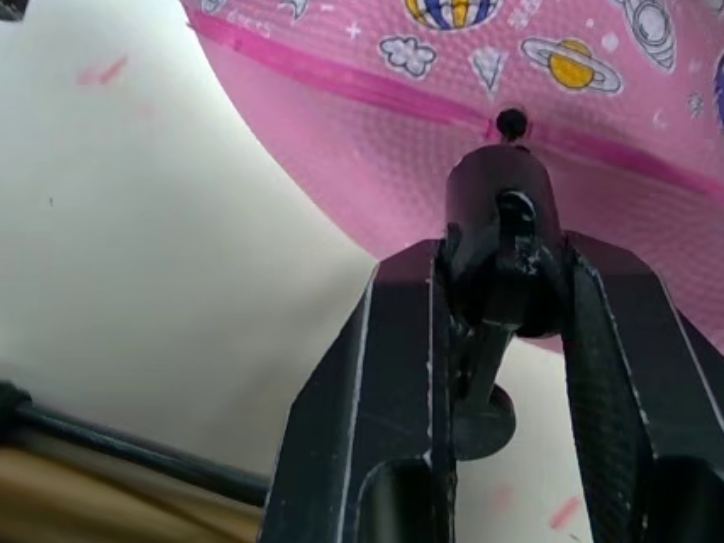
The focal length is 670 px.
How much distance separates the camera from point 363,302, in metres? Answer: 0.081 metres or so.
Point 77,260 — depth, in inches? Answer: Point 77,260 sits about 9.6 inches away.
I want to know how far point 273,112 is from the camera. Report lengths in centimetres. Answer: I'd say 13.3 centimetres.
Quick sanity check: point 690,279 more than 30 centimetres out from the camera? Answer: no
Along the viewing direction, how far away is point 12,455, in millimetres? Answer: Roughly 228 millimetres.
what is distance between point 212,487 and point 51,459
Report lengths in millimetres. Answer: They're about 54 millimetres apart.
